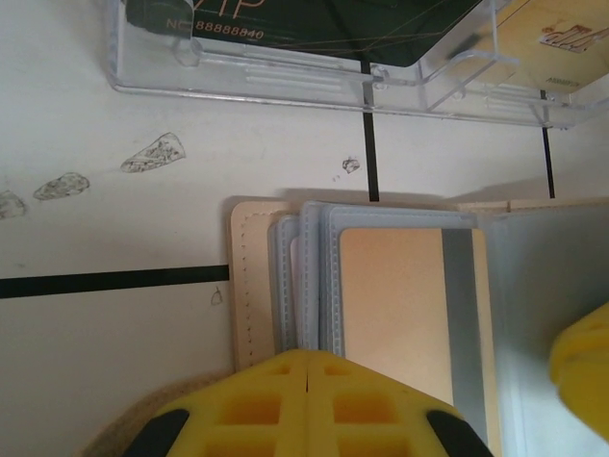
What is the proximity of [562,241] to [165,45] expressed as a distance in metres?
0.148

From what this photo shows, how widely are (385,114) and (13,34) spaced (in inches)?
3.93

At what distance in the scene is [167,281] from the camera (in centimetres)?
8.9

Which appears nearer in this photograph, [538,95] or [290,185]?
[290,185]

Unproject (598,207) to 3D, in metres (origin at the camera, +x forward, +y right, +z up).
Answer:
(0.147, 0.114, 0.008)

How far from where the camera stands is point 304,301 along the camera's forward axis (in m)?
0.096

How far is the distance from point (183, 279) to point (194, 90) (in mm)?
48

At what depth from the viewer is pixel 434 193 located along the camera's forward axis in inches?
5.25

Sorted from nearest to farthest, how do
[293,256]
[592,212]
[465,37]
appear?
[293,256]
[465,37]
[592,212]

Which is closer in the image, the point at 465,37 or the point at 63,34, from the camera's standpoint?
the point at 63,34

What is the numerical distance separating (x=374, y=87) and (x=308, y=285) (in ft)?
0.233

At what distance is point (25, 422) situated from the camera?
7.4cm

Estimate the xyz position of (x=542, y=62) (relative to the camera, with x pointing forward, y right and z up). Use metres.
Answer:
(0.144, 0.090, 0.063)

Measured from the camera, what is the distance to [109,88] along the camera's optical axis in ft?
0.287

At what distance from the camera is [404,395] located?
0.069 metres

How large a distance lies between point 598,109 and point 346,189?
166 millimetres

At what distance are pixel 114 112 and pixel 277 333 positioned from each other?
6.6 cm

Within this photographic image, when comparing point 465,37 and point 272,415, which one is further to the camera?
point 465,37

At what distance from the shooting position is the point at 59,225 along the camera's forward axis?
3.16 inches

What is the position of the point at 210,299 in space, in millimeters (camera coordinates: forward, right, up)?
(94, -23, -18)

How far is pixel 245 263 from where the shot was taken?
9.7 cm

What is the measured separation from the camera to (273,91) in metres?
0.107

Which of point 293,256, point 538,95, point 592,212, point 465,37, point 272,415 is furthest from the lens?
point 538,95
